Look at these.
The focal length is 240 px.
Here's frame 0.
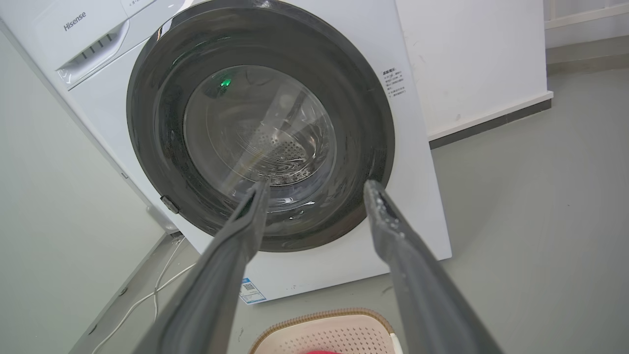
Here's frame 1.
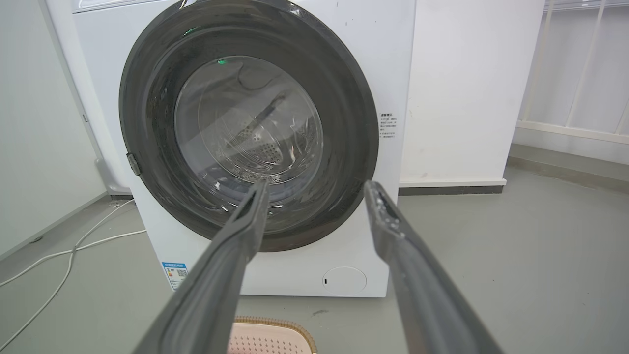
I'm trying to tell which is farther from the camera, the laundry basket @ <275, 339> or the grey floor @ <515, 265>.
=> the grey floor
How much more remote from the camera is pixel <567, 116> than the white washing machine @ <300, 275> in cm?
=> 61.8cm
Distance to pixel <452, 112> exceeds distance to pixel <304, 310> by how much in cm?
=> 29.8cm
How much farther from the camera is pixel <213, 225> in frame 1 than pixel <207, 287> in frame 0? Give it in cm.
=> 48.0cm
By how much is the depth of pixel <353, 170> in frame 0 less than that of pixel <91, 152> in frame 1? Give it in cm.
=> 74.3cm
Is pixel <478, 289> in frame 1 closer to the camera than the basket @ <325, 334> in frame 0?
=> nope
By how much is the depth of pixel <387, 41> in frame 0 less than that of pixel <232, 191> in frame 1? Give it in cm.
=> 18.2cm
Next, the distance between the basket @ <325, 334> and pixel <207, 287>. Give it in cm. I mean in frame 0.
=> 54.3cm
